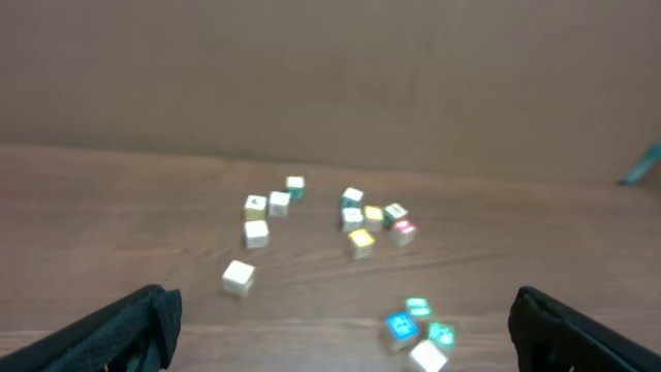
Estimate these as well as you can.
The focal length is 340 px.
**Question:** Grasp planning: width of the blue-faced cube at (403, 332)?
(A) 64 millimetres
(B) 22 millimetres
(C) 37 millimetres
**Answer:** C

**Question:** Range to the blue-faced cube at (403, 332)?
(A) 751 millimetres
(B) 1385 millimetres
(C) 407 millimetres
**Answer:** C

